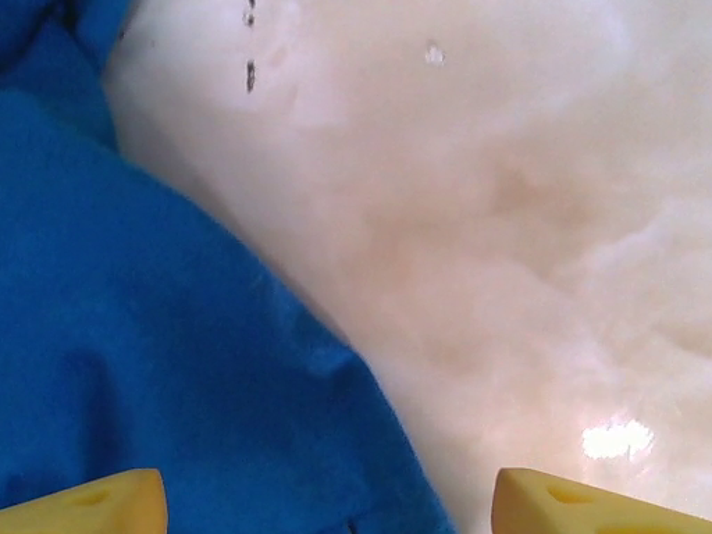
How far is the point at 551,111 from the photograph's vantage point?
0.11 metres

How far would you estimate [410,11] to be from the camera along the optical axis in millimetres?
115

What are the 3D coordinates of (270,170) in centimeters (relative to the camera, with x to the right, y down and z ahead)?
(-1.9, -2.1, 12.2)

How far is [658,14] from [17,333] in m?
0.15

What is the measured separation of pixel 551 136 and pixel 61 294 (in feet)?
0.35

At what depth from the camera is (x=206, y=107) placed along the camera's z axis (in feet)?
0.40

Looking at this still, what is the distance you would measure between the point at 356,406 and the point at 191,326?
1.56 inches

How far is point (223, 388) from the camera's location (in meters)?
0.12

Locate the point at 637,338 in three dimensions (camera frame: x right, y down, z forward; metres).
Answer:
(0.056, 0.014, 0.112)

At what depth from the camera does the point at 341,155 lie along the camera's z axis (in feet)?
0.39

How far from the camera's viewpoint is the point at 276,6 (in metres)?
0.12

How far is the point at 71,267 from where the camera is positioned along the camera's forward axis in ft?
0.37

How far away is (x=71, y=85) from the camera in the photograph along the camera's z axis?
0.388ft

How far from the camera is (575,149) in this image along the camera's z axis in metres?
0.11

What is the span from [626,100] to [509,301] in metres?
0.04

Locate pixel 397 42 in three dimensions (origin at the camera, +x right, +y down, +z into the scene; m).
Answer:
(0.008, -0.046, 0.115)

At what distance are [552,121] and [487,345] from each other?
4.7 centimetres

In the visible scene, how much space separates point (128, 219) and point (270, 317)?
0.117 feet
